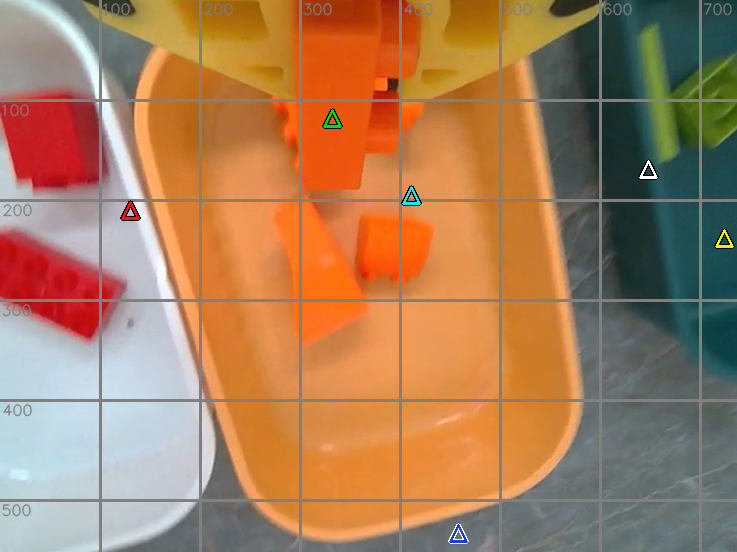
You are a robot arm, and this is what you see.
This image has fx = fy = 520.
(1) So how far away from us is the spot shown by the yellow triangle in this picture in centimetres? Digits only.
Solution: 31.0
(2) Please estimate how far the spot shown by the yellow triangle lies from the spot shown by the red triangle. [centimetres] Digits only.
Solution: 33.4
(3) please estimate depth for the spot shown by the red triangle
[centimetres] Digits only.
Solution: 26.8
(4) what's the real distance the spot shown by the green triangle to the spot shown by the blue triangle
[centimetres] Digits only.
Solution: 32.5
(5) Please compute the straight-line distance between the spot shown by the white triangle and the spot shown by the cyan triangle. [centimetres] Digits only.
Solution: 11.2
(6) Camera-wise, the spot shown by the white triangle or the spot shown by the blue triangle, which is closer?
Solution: spot shown by the white triangle
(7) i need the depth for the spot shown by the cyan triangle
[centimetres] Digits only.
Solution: 28.3
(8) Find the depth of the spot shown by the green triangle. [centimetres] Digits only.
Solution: 6.7
